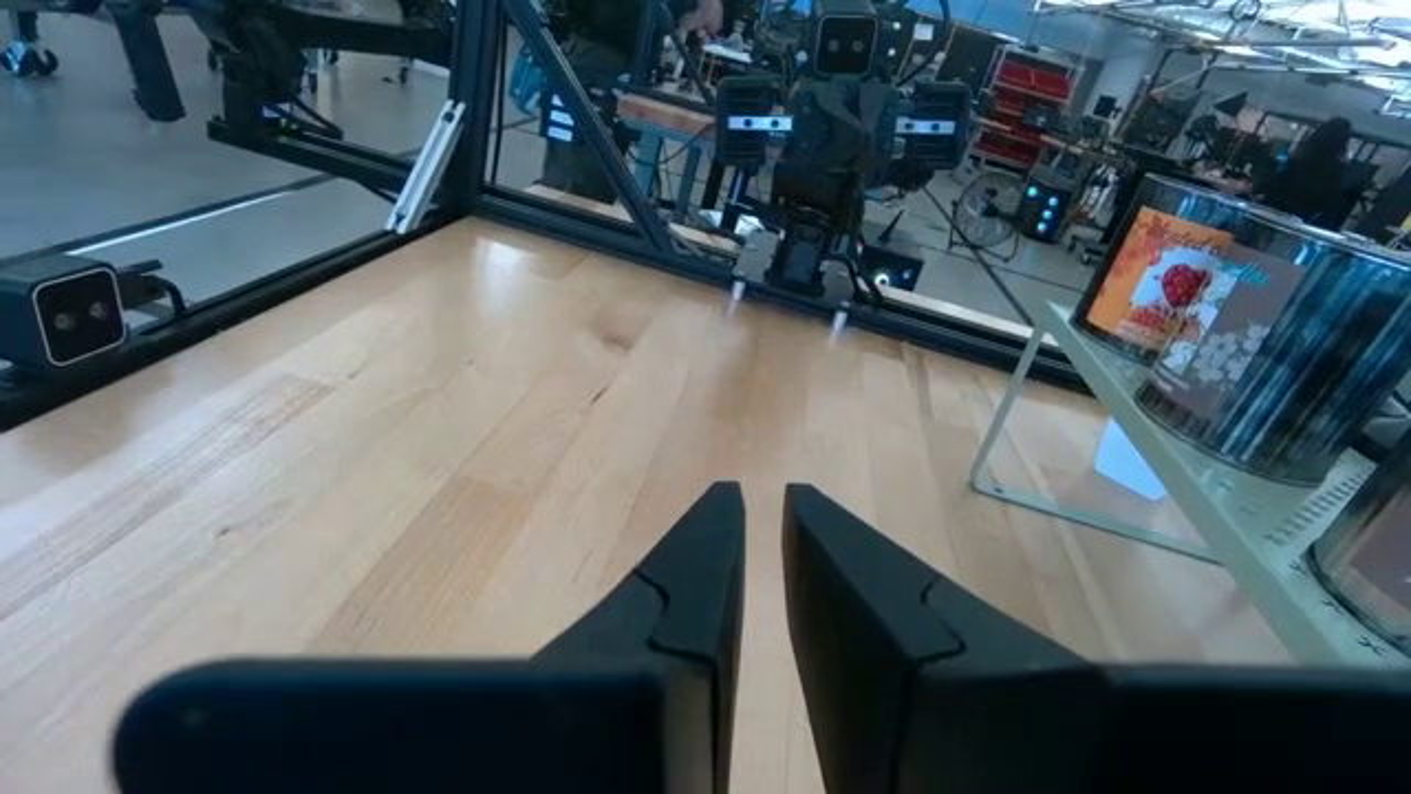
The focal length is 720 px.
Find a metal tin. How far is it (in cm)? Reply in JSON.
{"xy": [1275, 373], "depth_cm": 27.3}
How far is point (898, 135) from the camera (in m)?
0.553
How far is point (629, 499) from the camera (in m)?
0.396
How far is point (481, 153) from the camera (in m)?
0.732
